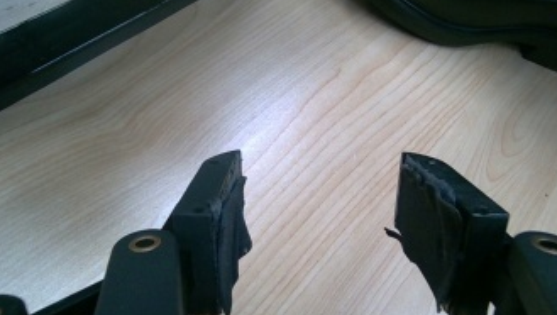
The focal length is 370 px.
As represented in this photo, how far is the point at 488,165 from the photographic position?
0.867 ft

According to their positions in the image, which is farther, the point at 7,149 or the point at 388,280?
the point at 388,280

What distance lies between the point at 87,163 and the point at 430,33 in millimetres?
257

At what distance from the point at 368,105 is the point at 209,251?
0.200 m

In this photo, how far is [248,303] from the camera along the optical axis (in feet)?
0.586

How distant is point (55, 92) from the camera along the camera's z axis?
7.59 inches

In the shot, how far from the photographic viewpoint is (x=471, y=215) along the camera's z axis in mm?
71

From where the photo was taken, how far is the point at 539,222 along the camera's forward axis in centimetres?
25.7

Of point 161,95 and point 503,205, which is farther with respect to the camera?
point 503,205

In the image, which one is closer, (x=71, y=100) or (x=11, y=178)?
(x=11, y=178)

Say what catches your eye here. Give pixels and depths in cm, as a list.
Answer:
- black shoe [503, 7]: 27.5 cm

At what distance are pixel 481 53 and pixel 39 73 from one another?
0.323m

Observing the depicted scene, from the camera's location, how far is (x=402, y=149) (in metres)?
0.246

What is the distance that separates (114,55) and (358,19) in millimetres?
176

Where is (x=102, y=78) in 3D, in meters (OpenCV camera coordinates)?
(-0.096, -0.043, 0.203)

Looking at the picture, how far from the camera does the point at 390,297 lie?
202 millimetres

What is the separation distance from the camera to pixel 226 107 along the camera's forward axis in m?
0.219

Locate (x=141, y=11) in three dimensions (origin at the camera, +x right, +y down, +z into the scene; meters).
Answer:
(-0.079, -0.085, 0.218)
